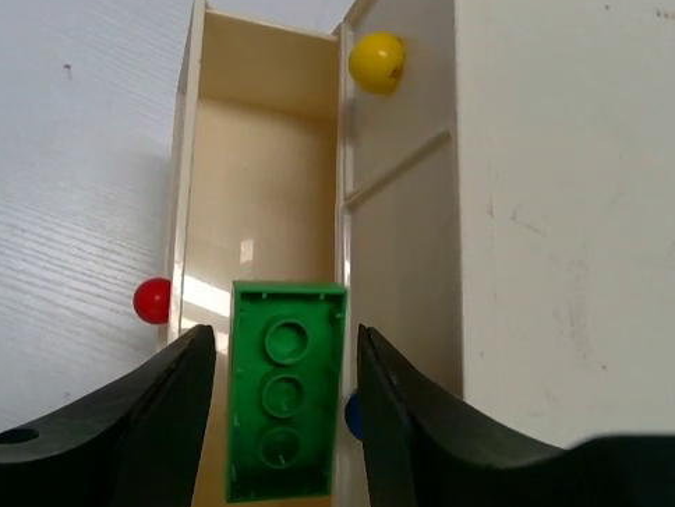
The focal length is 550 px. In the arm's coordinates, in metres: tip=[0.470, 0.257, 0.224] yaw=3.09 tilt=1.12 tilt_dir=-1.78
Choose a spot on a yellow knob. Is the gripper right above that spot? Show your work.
Yellow knob: at (377, 60)
Spot straight below the gripper: (284, 340)
Error right in the picture ~ 0.028 m
Error up in the picture ~ 0.089 m
Picture right, in the arm's axes = (cos(yaw), sin(yaw)) = (cos(3.09), sin(3.09)) = (-0.999, 0.052)
Picture up, in the arm's axes = (-sin(yaw), cos(yaw)) = (-0.052, -0.999)
Move = error right * picture right + error up * picture up = 0.028 * (-0.999, 0.052) + 0.089 * (-0.052, -0.999) = (-0.033, -0.087) m
Target = tip + move = (0.470, 0.257) + (-0.033, -0.087) = (0.437, 0.170) m
Length of the move = sqrt((-0.033)**2 + (-0.087)**2) = 0.093 m
Lined up (within 0.02 m)? 0.093 >= 0.02, so no
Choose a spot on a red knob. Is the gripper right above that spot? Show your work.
Red knob: at (154, 295)
Spot straight below the gripper: (284, 340)
Error right in the picture ~ -0.032 m
Error up in the picture ~ 0.023 m
Picture right, in the arm's axes = (cos(yaw), sin(yaw)) = (cos(3.09), sin(3.09)) = (-0.999, 0.052)
Picture up, in the arm's axes = (-sin(yaw), cos(yaw)) = (-0.052, -0.999)
Move = error right * picture right + error up * picture up = -0.032 * (-0.999, 0.052) + 0.023 * (-0.052, -0.999) = (0.031, -0.025) m
Target = tip + move = (0.470, 0.257) + (0.031, -0.025) = (0.501, 0.232) m
Length of the move = sqrt(0.031**2 + (-0.025)**2) = 0.040 m
Lined up (within 0.02 m)? 0.040 >= 0.02, so no
